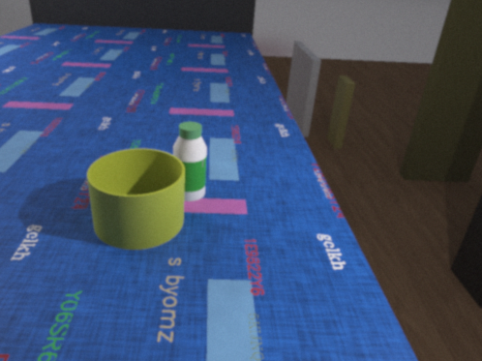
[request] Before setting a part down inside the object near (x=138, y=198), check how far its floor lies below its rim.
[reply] Approx. 6.4 cm.
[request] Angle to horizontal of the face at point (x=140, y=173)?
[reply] Approx. 89 deg.
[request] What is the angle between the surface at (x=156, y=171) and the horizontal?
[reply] Approx. 89 deg.
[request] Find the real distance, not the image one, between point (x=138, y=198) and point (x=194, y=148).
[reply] Approx. 11.9 cm.
